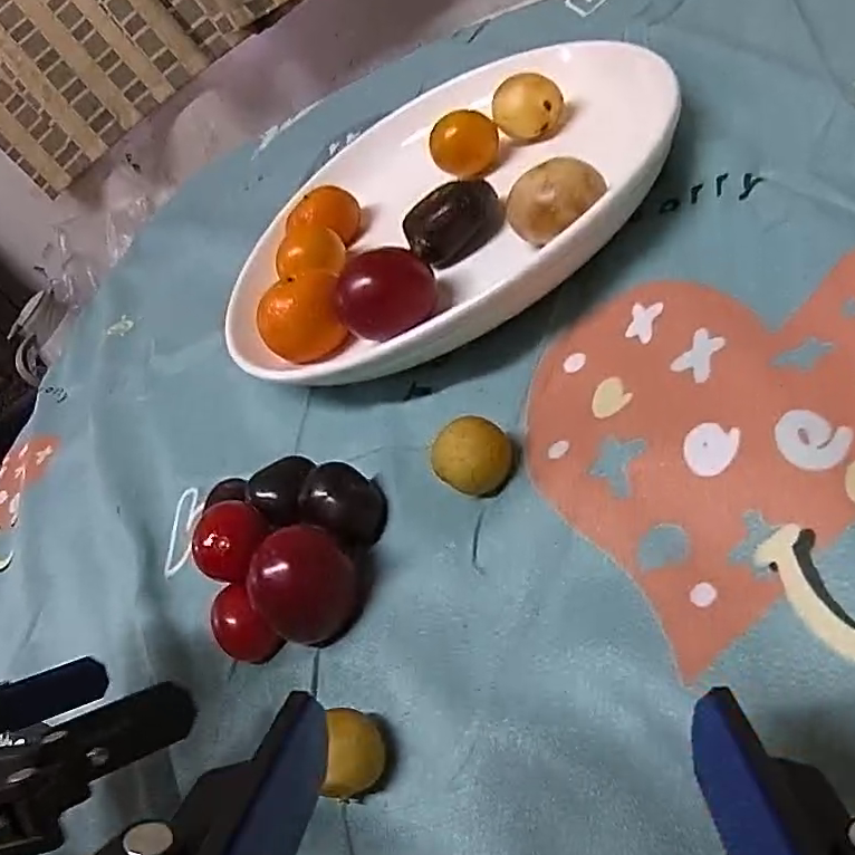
The white oval dish at <620, 87> is the target; the vertical direction the pale round fruit at <470, 455> needs to travel in the image is up.
the way the white oval dish at <620, 87> has to move sideways to be horizontally centred in the shot: left.
To place the pale round fruit at <470, 455> at the white oval dish at <620, 87>, the robot would have to move it horizontally to the right in the image.
